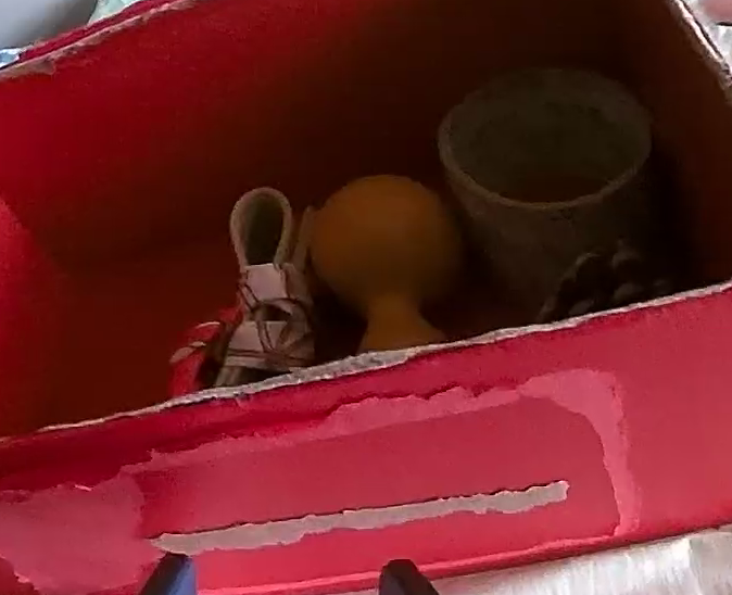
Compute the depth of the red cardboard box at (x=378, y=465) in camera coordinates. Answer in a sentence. From the viewpoint of this photo, the red cardboard box at (x=378, y=465) is 0.189m away.
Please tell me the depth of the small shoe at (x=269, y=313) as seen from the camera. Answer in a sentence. From where the picture was taken, the small shoe at (x=269, y=313) is about 0.286m away.
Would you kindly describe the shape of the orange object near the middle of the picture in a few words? Round top, narrow neck, flared base
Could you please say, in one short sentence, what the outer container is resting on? It is resting on a pale, whitish surface.
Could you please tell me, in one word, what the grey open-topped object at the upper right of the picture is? Pot
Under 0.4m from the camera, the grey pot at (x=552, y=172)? yes
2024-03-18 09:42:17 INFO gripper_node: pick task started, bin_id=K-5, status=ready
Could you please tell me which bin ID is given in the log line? Bin ID K-5
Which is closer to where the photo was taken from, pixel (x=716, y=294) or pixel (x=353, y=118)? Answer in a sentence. Between pixel (x=716, y=294) and pixel (x=353, y=118), the one closer to the camera is pixel (x=716, y=294).
